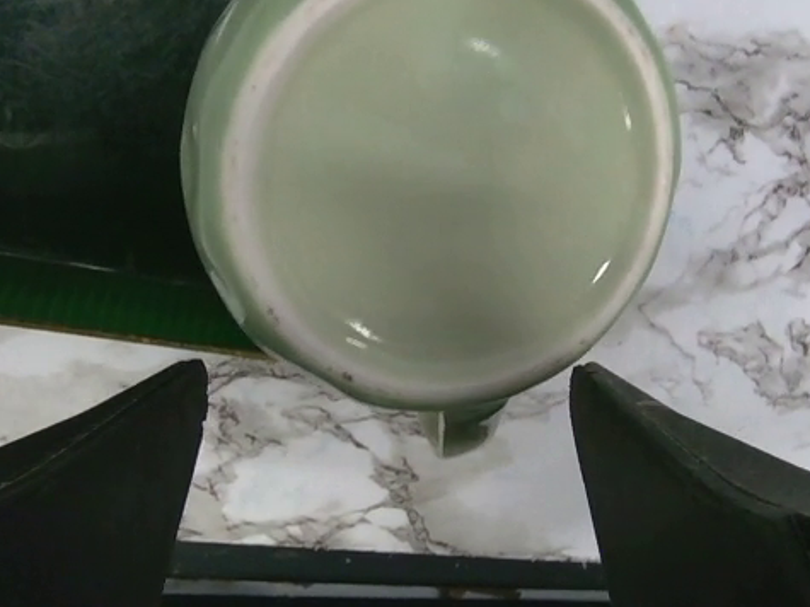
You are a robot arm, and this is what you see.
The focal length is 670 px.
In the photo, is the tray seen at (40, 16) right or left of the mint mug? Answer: Left.
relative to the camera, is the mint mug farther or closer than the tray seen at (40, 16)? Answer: Closer.
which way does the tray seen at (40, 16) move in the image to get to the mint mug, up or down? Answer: Down.
